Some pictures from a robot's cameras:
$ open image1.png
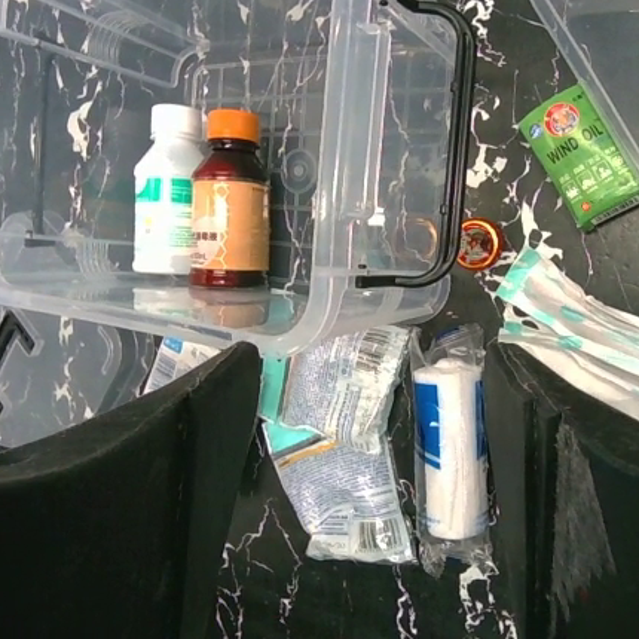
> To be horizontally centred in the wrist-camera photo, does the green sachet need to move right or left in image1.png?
left
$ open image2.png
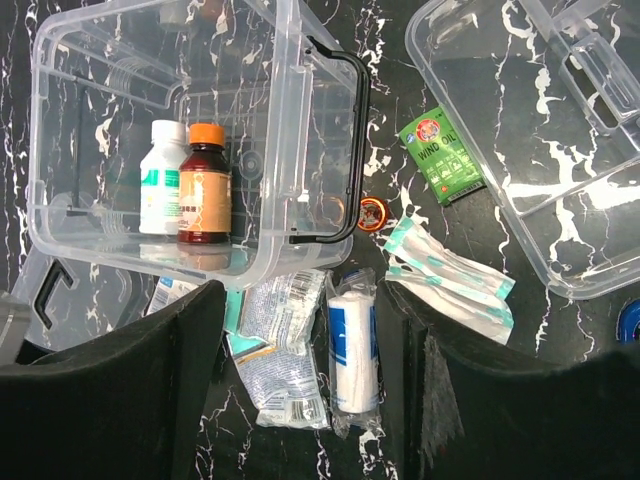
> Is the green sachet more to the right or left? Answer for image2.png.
right
